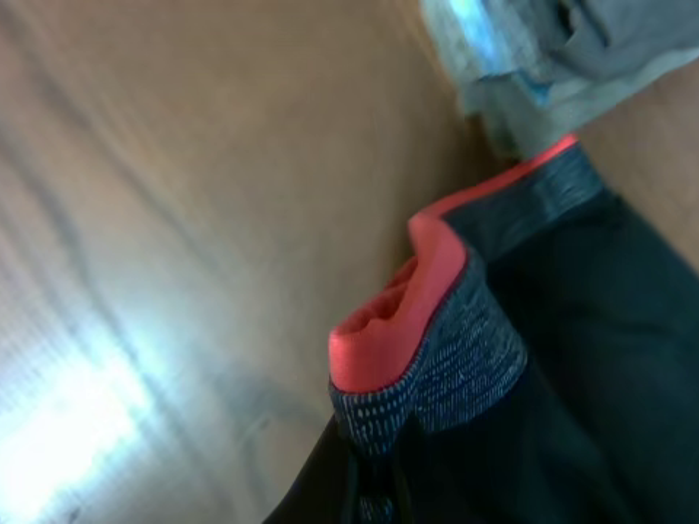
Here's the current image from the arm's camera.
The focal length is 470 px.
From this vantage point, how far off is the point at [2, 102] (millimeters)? 271 millimeters.
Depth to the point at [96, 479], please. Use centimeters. 27.3 centimeters.
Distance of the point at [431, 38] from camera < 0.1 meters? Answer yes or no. No.
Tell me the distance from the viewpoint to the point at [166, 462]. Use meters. 0.279 meters.
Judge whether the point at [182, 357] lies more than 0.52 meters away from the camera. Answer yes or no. No.
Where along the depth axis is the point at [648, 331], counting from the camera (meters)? 0.323 meters.
